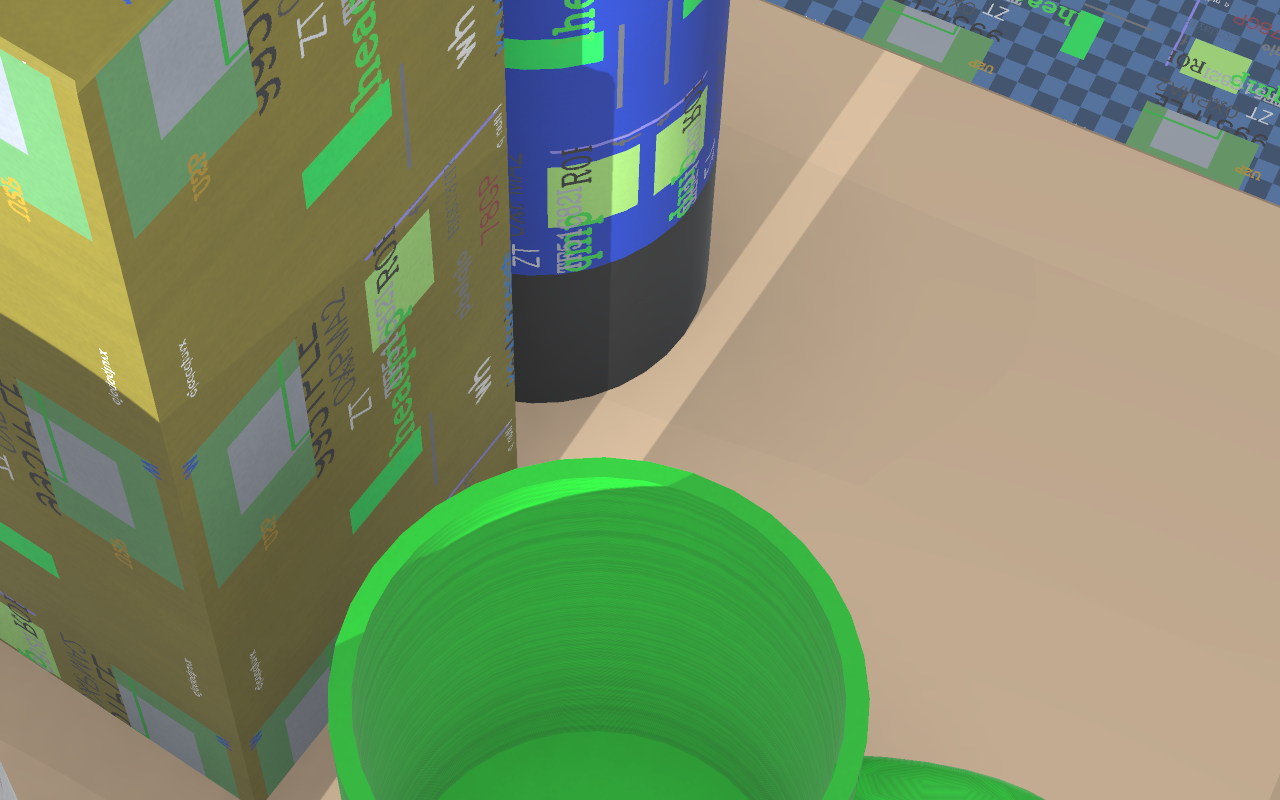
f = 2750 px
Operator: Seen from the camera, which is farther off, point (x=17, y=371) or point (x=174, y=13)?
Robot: point (x=17, y=371)
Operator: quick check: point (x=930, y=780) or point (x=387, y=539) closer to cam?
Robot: point (x=930, y=780)
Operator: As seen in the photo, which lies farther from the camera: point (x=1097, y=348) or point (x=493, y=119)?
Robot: point (x=1097, y=348)
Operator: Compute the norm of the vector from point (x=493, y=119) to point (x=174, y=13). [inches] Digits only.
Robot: 3.7
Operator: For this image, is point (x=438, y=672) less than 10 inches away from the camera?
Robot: No.
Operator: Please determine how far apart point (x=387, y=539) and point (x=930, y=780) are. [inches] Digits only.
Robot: 4.1
